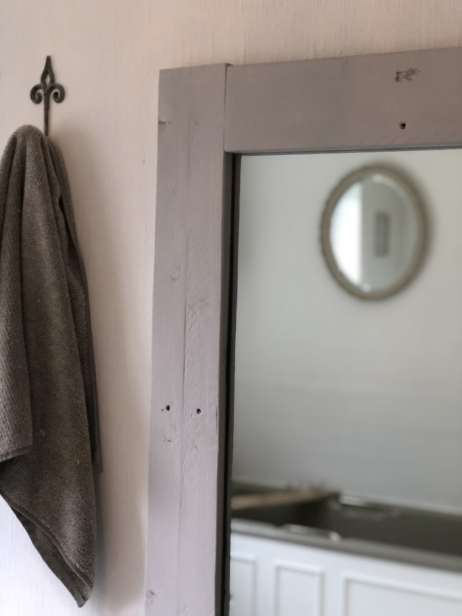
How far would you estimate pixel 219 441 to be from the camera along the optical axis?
76 cm

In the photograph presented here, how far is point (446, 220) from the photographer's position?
2.79ft

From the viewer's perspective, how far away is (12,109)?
0.89 metres

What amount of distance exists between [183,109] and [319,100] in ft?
0.57

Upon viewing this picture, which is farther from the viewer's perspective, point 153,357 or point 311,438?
point 311,438

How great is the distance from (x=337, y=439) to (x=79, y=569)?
75cm

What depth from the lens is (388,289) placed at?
1.12 m

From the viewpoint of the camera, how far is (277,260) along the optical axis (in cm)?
91

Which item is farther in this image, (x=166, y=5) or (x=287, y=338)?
(x=287, y=338)

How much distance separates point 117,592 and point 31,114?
2.24 feet

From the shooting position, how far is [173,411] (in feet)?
2.56

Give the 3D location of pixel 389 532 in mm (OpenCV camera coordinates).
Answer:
(364, 515, 1397)

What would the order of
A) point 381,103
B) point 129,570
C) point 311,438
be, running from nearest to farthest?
1. point 381,103
2. point 129,570
3. point 311,438

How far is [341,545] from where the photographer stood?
3.46 ft

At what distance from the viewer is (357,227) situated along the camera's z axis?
3.95ft

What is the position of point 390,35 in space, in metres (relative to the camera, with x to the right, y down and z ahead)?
(0.18, -0.31, 0.70)

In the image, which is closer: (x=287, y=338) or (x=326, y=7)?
(x=326, y=7)

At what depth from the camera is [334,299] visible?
1.16 meters

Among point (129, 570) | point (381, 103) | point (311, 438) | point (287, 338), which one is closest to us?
point (381, 103)

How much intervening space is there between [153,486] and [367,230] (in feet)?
2.33

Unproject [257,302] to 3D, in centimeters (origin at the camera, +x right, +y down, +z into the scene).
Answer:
(4, -1, 87)

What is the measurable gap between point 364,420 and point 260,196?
673 millimetres

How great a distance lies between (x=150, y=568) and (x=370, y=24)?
0.72 metres
